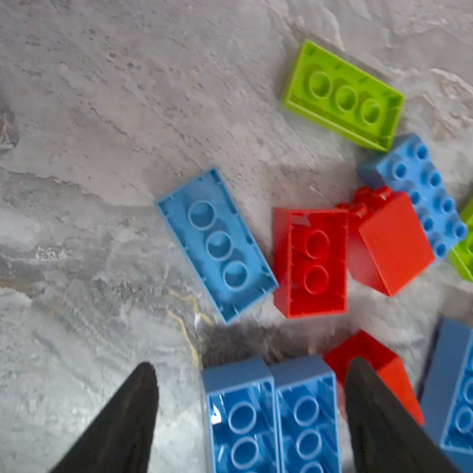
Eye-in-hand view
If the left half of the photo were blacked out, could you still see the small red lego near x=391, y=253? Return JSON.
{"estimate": "yes"}
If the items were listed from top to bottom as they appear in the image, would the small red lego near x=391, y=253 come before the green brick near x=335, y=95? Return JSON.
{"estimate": "no"}
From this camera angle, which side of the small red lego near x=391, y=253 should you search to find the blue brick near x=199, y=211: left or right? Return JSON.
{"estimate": "left"}
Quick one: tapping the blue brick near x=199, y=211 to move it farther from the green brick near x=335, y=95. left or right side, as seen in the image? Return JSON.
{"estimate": "right"}
